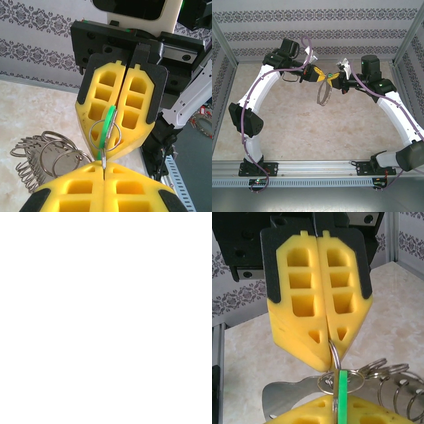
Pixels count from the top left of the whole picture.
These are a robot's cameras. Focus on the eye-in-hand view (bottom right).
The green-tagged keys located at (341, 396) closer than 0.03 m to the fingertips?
No.
